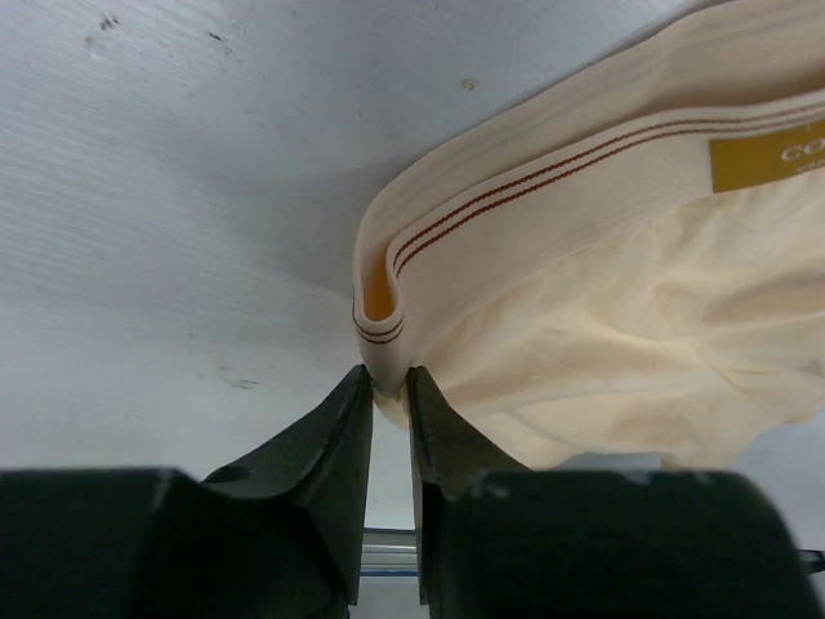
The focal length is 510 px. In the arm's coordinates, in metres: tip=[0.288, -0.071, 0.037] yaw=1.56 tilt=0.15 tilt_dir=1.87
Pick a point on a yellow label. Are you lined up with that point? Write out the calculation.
Yellow label: at (743, 161)
Spot straight below the gripper: (391, 362)
Gap right in the picture ≈ 0.097 m
Gap up in the picture ≈ 0.050 m
Picture right, in the arm's axes = (cos(yaw), sin(yaw)) = (cos(1.56), sin(1.56)) = (0.011, 1.000)
Picture up, in the arm's axes = (-sin(yaw), cos(yaw)) = (-1.000, 0.011)
Move = gap right × picture right + gap up × picture up = 0.097 × (0.011, 1.000) + 0.050 × (-1.000, 0.011) = (-0.049, 0.098) m
New position = tip + move = (0.288, -0.071) + (-0.049, 0.098) = (0.239, 0.027) m
Distance to move = √((-0.049)² + 0.098²) = 0.110 m
Lined up (within 0.02 m)? 0.110 ≥ 0.02, so no
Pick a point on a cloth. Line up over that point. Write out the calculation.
Cloth: at (594, 297)
Spot straight below the gripper: (391, 362)
Gap right in the picture ≈ 0.070 m
Gap up in the picture ≈ 0.001 m
Picture right, in the arm's axes = (cos(yaw), sin(yaw)) = (cos(1.56), sin(1.56)) = (0.011, 1.000)
Picture up, in the arm's axes = (-sin(yaw), cos(yaw)) = (-1.000, 0.011)
Move = gap right × picture right + gap up × picture up = 0.070 × (0.011, 1.000) + 0.001 × (-1.000, 0.011) = (0.000, 0.070) m
New position = tip + move = (0.288, -0.071) + (0.000, 0.070) = (0.288, -0.001) m
Distance to move = √(0.000² + 0.070²) = 0.070 m
Lined up already (within 0.02 m)? 0.070 ≥ 0.02, so no
